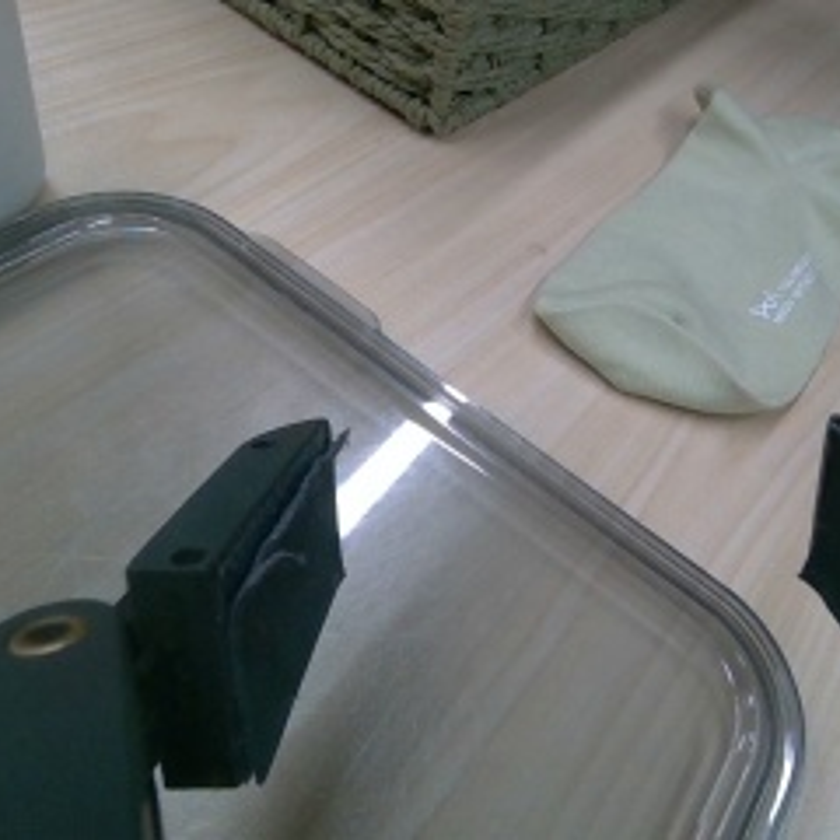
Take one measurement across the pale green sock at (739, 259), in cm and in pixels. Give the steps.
Physical size ≈ 7.8 cm
Edge pixels: (647, 184), (831, 334)
Apparent size = sqrt((831 - 647)^2 + (334 - 184)^2) = 237 px
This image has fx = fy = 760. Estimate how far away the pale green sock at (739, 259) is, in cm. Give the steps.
Distance = focal length * physical size / apparent size = 760 * 7.8 / 237 = 25.0 cm
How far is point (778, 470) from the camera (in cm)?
19.7
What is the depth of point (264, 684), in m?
0.075
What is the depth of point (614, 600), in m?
0.162
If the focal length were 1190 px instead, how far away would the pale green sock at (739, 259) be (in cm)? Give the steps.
Distance = focal length * physical size / apparent size = 1190 * 7.8 / 237 = 39.2 cm
